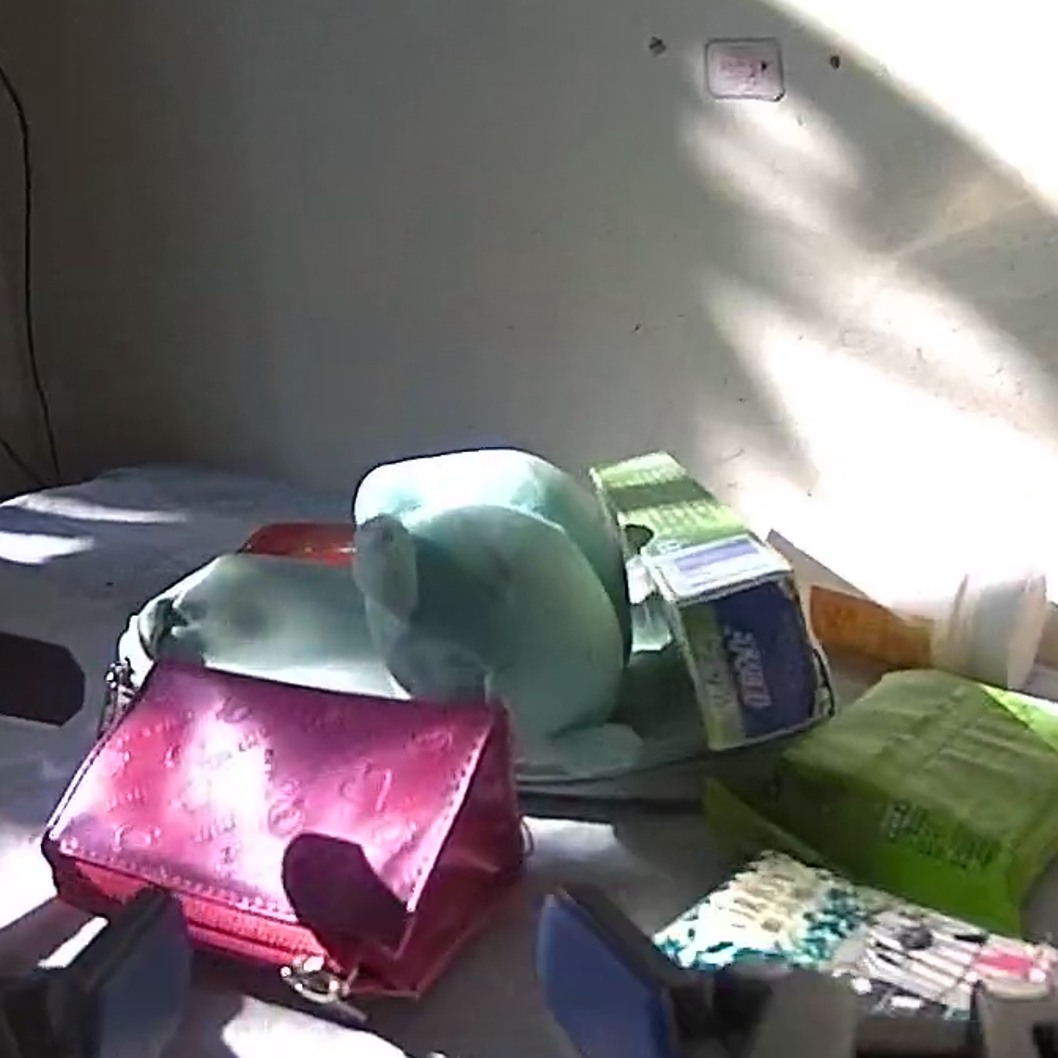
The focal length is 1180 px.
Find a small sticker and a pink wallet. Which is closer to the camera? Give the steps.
Small sticker: pixel (732, 66), depth ≈ 39.1 cm
Pink wallet: pixel (321, 835), depth ≈ 24.4 cm
Depths: 24.4 < 39.1
Closer to the camera: pink wallet
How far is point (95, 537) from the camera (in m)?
0.592
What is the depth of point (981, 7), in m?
0.319
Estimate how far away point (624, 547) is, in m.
0.326
